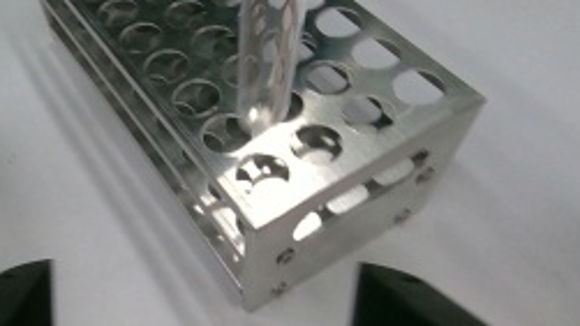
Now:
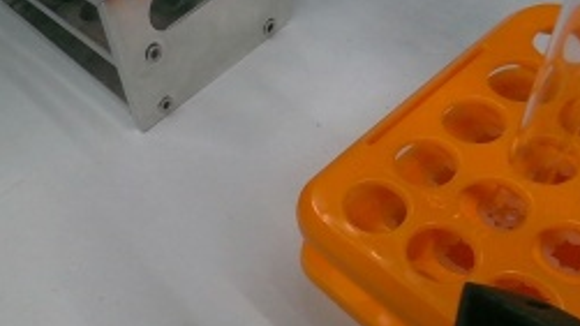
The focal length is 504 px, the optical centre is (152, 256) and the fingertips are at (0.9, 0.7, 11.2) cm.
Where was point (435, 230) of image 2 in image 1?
out of view
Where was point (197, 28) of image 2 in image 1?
[334, 232]
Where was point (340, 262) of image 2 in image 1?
out of view
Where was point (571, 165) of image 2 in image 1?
out of view
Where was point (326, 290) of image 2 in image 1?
out of view
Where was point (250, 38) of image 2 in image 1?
[380, 228]
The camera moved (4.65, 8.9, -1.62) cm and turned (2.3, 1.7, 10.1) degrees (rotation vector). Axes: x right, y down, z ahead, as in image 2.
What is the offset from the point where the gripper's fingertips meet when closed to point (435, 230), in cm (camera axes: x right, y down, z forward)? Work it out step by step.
In image 1: out of view, so can't triangulate
Depth ≈ 14.4 cm
Right of the camera = (x - centre x) * depth / focal length = (435 - 152) * 14.4 / 504 = 8.1 cm
Down from the camera = (y - centre y) * depth / focal length = (230 - 256) * 14.4 / 504 = -0.7 cm
Offset = (right, down, depth) - fingertips = (8.1, -0.7, 14.4) - (0.9, 0.7, 11.2) = (7.2, -1.4, 3.2) cm
Would the fingertips close on that exact spot? no
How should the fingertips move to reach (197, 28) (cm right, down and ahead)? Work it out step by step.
In image 1: (334, 232)
Lens distortion: small
Corrected for the turn = (334, 232) rotated by (-2.3, -1.7, -10.1) degrees = (312, 222)
Disparity in y = 222 - 28 = 194 px
Pixels from centre = 222 - 256 = -34 px
Depth = (focal length * move down - pixels from centre * move ahead) / disparity = (504 * 8.9 - (-34) * (-1.62)) / 194 = (4485.6 - 55.08) / 194 = 4430.52 / 194 = 22.8 cm
Right of the camera = (x - centre x) * depth / focal length = (197 - 152) * 22.8 / 504 = 2.0 cm
Down from the camera = (y - centre y) * depth / focal length = (28 - 256) * 22.8 / 504 = -10.3 cm
Offset = (right, down, depth) - fingertips = (2.0, -10.3, 22.8) - (0.9, 0.7, 11.2) = (1.1, -11.0, 11.6) cm
Would the fingertips close on that exact spot? no
